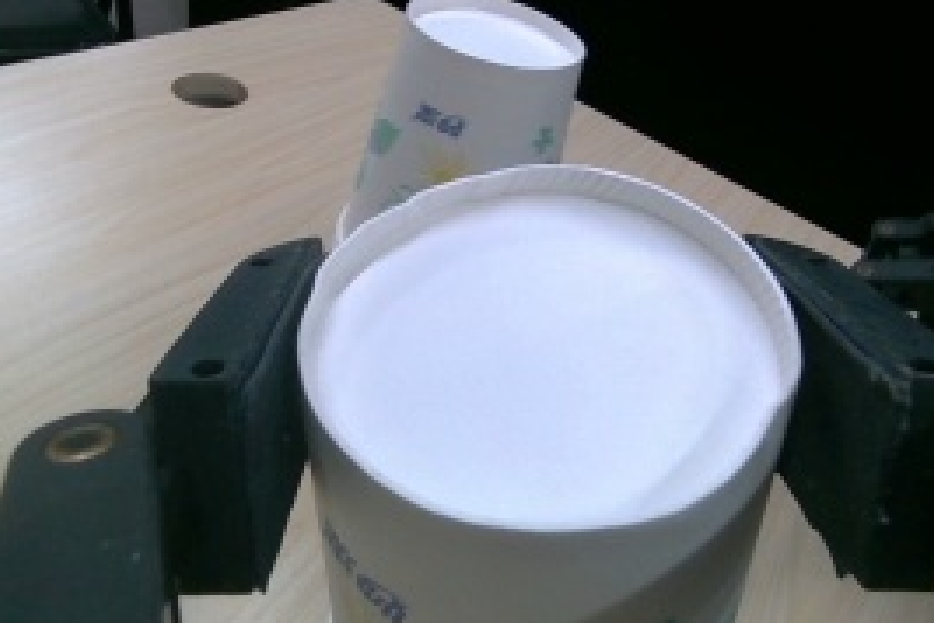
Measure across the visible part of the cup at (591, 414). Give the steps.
Real size ≈ 4.9 cm
Edges: (306, 414), (788, 414)
Apparent size = 788 - 306 = 482 px
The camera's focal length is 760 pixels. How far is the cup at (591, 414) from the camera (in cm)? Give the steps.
Distance = focal length · real size / apparent size = 760 · 4.9 / 482 = 7.7 cm
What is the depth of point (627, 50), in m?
1.10
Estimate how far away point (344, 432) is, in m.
0.08
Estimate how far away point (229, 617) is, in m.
0.25
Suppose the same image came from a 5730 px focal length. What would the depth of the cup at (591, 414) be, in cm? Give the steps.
Distance = focal length · real size / apparent size = 5730 · 4.9 / 482 = 58.3 cm
